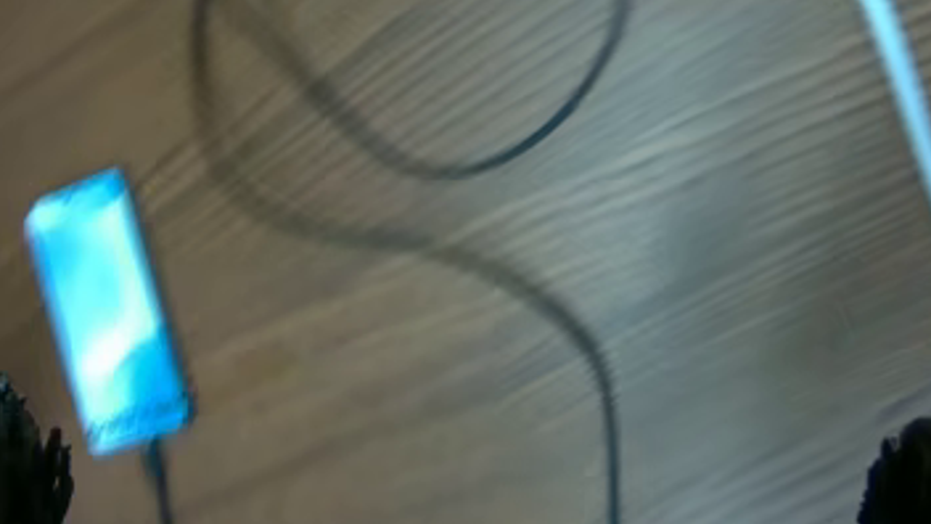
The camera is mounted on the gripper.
Length of the phone (longest side)? In centimetres, please.
15.9 cm
